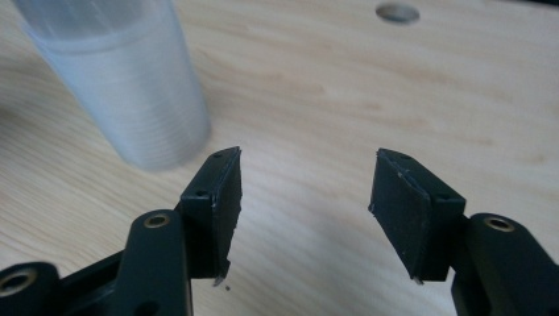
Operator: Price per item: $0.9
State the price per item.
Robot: $0.9
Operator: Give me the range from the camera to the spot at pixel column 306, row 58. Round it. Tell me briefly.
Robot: Close to 28 cm.
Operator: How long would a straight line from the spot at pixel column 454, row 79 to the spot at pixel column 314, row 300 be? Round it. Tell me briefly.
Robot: Somewhere around 23 cm.
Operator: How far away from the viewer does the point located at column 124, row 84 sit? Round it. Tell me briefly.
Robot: Depth: 15 cm.
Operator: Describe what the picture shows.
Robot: Two black gripper fingers are held apart over a light wood-grain surface, with a translucent, ribbed plastic object, possibly stacked cups, at the upper left.
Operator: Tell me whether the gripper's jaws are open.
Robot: Yes, the jaws are open.
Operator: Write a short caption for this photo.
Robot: Open gripper above a wooden surface
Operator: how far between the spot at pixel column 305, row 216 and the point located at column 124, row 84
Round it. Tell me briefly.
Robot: Close to 13 cm.
